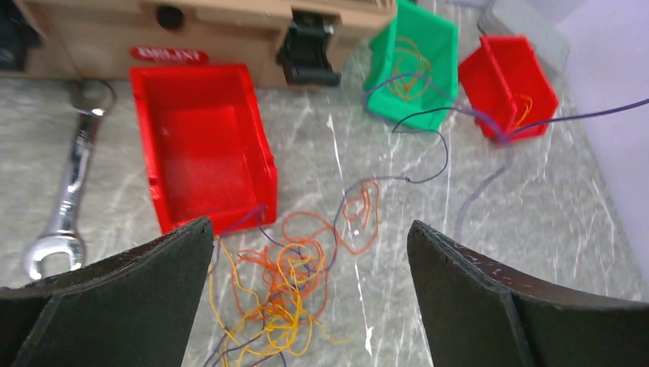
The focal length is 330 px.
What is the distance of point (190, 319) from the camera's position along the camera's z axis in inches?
4.91

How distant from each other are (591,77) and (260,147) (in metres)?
0.789

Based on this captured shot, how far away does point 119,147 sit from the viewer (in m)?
0.377

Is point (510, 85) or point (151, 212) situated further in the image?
point (510, 85)

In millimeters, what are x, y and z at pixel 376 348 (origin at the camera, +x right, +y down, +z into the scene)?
(66, 202, 409)

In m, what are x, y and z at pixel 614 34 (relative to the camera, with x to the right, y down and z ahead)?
(0.611, -0.316, 0.686)

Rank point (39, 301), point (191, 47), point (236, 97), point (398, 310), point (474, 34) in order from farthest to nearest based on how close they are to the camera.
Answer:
point (474, 34)
point (398, 310)
point (236, 97)
point (191, 47)
point (39, 301)

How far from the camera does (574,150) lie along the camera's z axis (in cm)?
67.3

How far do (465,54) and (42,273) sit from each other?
72.7 cm

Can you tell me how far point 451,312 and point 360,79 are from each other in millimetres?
481

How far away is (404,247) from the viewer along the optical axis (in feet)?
1.527

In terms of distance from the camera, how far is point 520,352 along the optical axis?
0.210 feet

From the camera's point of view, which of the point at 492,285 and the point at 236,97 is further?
the point at 236,97

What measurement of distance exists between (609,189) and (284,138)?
68.5 centimetres

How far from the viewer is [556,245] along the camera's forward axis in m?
0.571

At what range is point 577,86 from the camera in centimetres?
75.6

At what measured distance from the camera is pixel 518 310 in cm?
6.5
